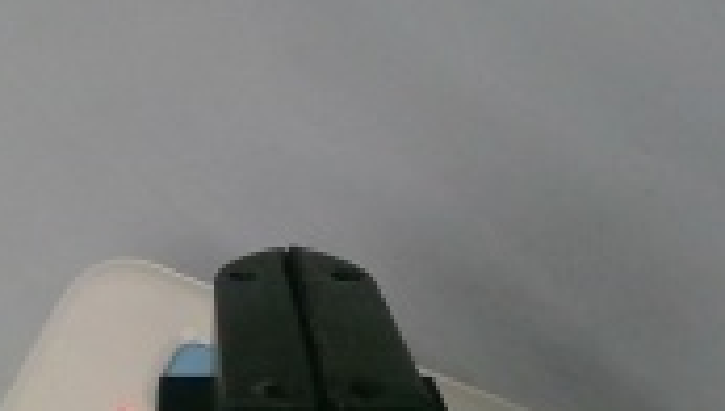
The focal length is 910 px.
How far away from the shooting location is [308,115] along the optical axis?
0.19 metres

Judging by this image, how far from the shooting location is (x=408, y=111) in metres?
0.19

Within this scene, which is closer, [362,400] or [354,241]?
[362,400]

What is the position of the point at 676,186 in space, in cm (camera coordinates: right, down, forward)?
(5.6, -0.3, 17.9)

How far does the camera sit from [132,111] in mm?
196

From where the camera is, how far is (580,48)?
193mm

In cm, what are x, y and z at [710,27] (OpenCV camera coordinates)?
(6.5, -3.4, 19.3)

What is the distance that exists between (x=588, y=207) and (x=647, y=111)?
0.91 inches

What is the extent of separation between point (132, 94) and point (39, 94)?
22 mm

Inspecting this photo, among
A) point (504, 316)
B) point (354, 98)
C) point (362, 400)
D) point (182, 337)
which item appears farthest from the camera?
point (354, 98)

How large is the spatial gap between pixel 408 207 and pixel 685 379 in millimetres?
56

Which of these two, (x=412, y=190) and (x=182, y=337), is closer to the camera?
(x=182, y=337)

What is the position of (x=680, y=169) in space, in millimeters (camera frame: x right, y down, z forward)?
(57, -6, 180)

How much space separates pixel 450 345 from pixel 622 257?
0.03 m

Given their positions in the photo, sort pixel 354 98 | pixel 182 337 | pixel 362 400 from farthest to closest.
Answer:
pixel 354 98, pixel 182 337, pixel 362 400

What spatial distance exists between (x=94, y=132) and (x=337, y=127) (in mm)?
53

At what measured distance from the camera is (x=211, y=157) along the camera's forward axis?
18.9 cm

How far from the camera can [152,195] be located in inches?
7.34

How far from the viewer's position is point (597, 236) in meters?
0.17

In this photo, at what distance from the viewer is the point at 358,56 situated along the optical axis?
0.20m

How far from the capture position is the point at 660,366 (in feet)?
0.54

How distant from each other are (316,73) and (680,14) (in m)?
0.07

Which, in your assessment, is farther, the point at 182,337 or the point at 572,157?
the point at 572,157
